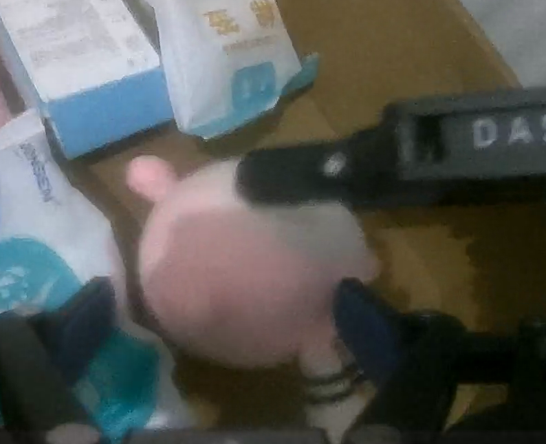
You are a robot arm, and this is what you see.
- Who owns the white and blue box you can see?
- I can't tell who owns the box from this photo.
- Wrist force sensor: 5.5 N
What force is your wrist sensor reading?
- It reads 5.5 N.
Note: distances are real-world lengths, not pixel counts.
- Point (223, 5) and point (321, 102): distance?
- About 8.4 cm
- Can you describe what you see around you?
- A round pink and white plush toy lies on a brown surface, near your dark gripper fingers. Around it are white packets with teal areas and a white and blue box. A dark bar with pale lettering reaches in from the right, and the picture is rather blurry.
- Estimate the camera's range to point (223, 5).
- About 22.2 cm
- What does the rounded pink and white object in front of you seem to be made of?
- It seems to be made of soft, plush fabric.
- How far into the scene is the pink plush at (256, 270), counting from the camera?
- About 14.5 cm
